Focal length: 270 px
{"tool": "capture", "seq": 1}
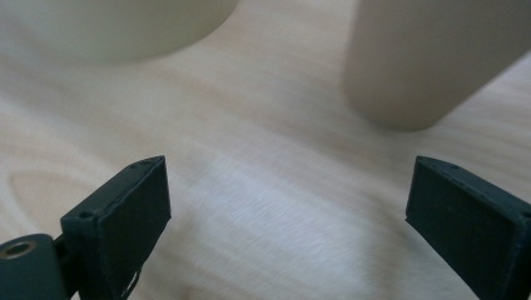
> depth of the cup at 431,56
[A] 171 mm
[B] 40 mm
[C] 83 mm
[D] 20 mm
[C] 83 mm
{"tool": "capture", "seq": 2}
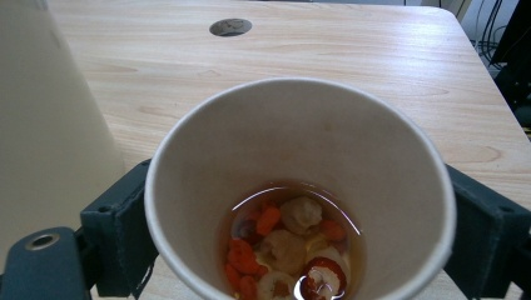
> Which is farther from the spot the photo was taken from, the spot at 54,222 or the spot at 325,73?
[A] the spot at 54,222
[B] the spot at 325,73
[B] the spot at 325,73
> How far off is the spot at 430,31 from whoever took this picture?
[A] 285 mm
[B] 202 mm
[A] 285 mm
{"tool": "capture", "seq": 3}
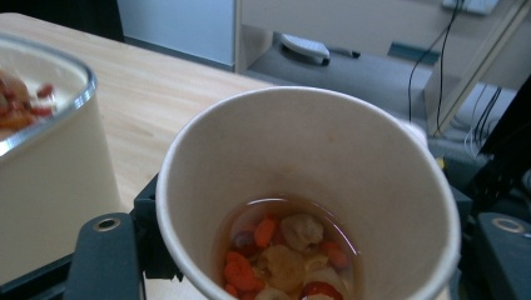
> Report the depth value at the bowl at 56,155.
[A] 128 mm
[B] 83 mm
[A] 128 mm
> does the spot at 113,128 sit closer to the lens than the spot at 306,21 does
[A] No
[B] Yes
[B] Yes
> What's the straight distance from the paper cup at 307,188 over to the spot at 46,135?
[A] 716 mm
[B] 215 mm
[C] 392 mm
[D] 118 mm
[D] 118 mm
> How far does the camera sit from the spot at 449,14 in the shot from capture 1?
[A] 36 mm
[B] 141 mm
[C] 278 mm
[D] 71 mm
[D] 71 mm
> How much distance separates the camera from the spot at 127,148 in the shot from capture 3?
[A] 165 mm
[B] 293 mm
[B] 293 mm
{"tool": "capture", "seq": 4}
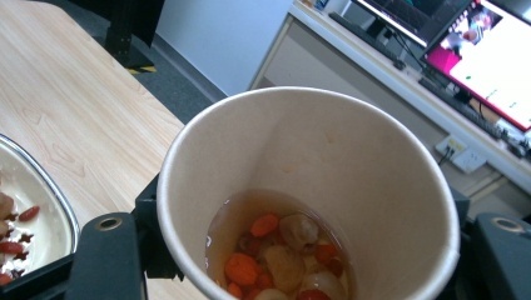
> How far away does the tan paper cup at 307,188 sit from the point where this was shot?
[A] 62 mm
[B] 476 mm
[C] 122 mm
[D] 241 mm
[C] 122 mm
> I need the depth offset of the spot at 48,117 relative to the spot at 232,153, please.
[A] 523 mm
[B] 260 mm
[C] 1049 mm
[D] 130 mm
[B] 260 mm
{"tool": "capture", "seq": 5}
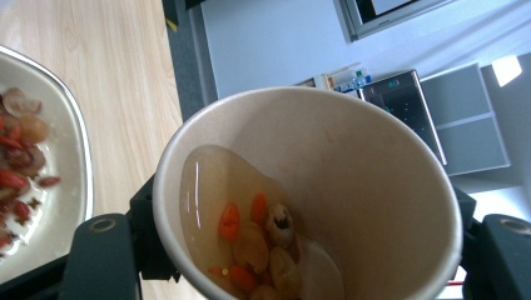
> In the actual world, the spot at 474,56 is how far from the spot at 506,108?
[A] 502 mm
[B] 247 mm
[A] 502 mm
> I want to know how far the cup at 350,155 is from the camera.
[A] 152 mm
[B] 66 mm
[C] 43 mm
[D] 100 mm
[D] 100 mm
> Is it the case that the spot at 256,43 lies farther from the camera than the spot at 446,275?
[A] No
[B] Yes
[B] Yes
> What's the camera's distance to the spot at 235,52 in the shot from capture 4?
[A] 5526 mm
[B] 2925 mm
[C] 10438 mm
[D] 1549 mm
[D] 1549 mm
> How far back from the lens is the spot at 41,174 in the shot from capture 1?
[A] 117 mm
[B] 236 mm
[A] 117 mm
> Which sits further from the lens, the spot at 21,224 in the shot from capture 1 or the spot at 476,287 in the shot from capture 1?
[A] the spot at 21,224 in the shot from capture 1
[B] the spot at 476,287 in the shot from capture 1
[A] the spot at 21,224 in the shot from capture 1
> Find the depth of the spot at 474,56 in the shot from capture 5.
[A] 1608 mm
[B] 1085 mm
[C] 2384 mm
[A] 1608 mm
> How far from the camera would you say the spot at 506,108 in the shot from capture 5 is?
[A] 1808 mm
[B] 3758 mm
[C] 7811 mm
[A] 1808 mm
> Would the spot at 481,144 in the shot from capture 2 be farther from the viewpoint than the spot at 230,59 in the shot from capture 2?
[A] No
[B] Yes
[A] No
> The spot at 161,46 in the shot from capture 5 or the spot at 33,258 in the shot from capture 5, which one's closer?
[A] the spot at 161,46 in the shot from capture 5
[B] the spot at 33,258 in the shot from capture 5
[B] the spot at 33,258 in the shot from capture 5
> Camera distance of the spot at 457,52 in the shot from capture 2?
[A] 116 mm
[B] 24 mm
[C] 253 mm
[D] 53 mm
[C] 253 mm
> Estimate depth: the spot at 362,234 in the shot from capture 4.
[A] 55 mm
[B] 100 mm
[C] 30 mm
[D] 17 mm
[B] 100 mm
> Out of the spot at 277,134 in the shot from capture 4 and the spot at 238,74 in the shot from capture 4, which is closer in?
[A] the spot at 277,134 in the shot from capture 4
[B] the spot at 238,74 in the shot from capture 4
[A] the spot at 277,134 in the shot from capture 4
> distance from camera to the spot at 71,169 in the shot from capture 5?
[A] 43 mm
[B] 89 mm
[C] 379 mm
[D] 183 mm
[D] 183 mm
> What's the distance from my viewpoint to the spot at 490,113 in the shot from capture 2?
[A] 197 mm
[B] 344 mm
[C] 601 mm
[A] 197 mm
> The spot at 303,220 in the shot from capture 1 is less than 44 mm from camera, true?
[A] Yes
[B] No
[B] No
